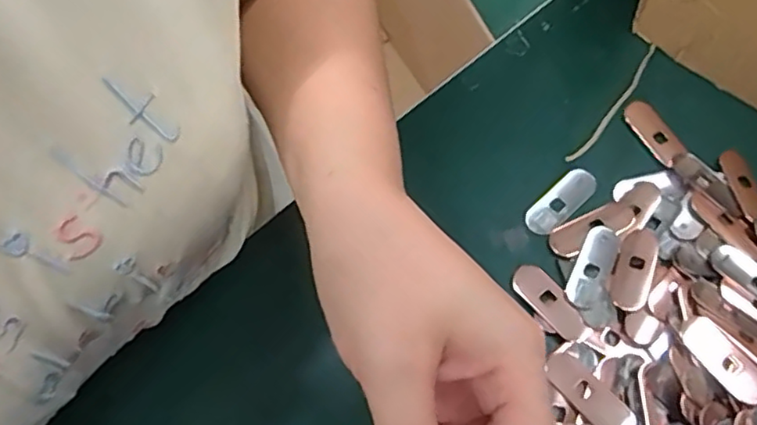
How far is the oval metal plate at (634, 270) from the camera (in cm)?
33.6
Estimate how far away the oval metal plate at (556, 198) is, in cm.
36.0
